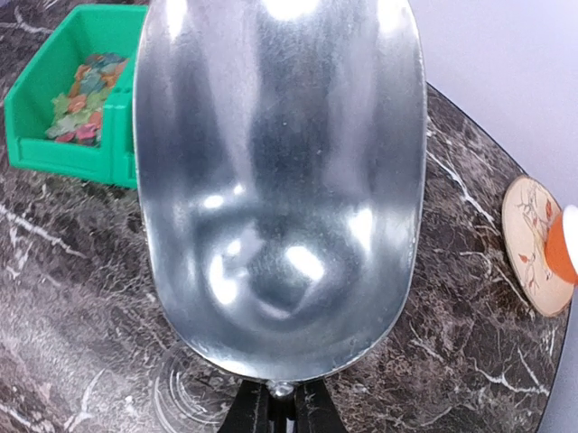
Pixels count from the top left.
How far into the scene is the metal scoop @ (278, 180), counting from the camera?
a. 8.5 cm
b. 13.4 cm
c. 5.3 cm
d. 21.2 cm
Answer: a
Give the depth of point (426, 253) relative to the camera.
a. 3.9 cm
b. 15.1 cm
c. 29.8 cm
d. 7.7 cm
Answer: c
Which has the larger distance to the camera, point (287, 184) or point (55, 187)?
a. point (287, 184)
b. point (55, 187)
Answer: b
Tell which is farther away: point (386, 131) or point (44, 50).
a. point (44, 50)
b. point (386, 131)
Answer: a
